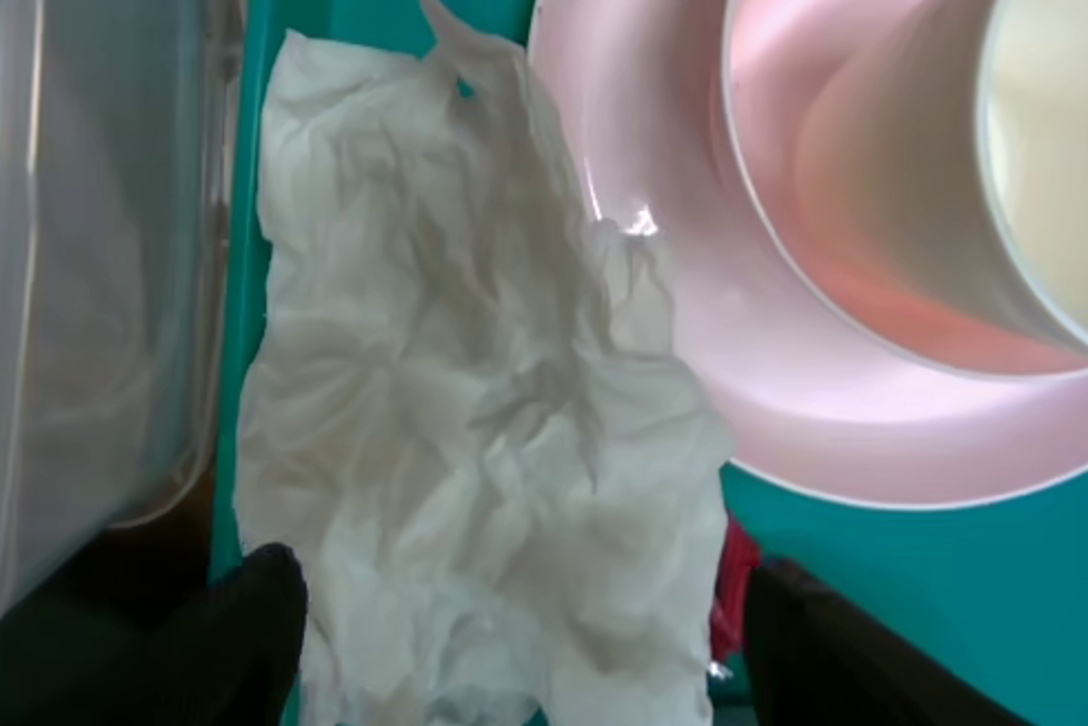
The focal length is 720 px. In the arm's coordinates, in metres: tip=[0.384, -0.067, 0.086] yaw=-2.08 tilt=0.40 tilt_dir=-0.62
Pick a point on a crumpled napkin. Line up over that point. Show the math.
Crumpled napkin: at (480, 371)
Spot straight below the gripper: (513, 492)
Error right in the image ≈ -0.007 m
Error up in the image ≈ 0.023 m
Image right, in the arm's axes = (cos(yaw), sin(yaw)) = (cos(-2.08), sin(-2.08)) = (-0.487, -0.873)
Image up, in the arm's axes = (-sin(yaw), cos(yaw)) = (0.873, -0.487)
Move = error right × image right + error up × image up = -0.007 × (-0.487, -0.873) + 0.023 × (0.873, -0.487) = (0.023, -0.005) m
Target = tip + move = (0.384, -0.067) + (0.023, -0.005) = (0.407, -0.072) m
Distance to move = √(0.023² + (-0.005)²) = 0.024 m
Lined up already (within 0.02 m)? 0.024 ≥ 0.02, so no
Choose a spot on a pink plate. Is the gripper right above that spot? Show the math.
Pink plate: at (793, 382)
Spot straight below the gripper: (513, 492)
Error right in the image ≈ 0.071 m
Error up in the image ≈ 0.016 m
Image right, in the arm's axes = (cos(yaw), sin(yaw)) = (cos(-2.08), sin(-2.08)) = (-0.487, -0.873)
Image up, in the arm's axes = (-sin(yaw), cos(yaw)) = (0.873, -0.487)
Move = error right × image right + error up × image up = 0.071 × (-0.487, -0.873) + 0.016 × (0.873, -0.487) = (-0.021, -0.070) m
Target = tip + move = (0.384, -0.067) + (-0.021, -0.070) = (0.363, -0.137) m
Distance to move = √((-0.021)² + (-0.070)²) = 0.073 m
Lined up (within 0.02 m)? 0.073 ≥ 0.02, so no
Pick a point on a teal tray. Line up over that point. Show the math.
Teal tray: at (1060, 616)
Spot straight below the gripper: (513, 492)
Error right in the image ≈ 0.153 m
Error up in the image ≈ -0.050 m
Image right, in the arm's axes = (cos(yaw), sin(yaw)) = (cos(-2.08), sin(-2.08)) = (-0.487, -0.873)
Image up, in the arm's axes = (-sin(yaw), cos(yaw)) = (0.873, -0.487)
Move = error right × image right + error up × image up = 0.153 × (-0.487, -0.873) + (-0.050) × (0.873, -0.487) = (-0.118, -0.109) m
Target = tip + move = (0.384, -0.067) + (-0.118, -0.109) = (0.266, -0.176) m
Distance to move = √((-0.118)² + (-0.109)²) = 0.161 m
Lined up already (within 0.02 m)? 0.161 ≥ 0.02, so no
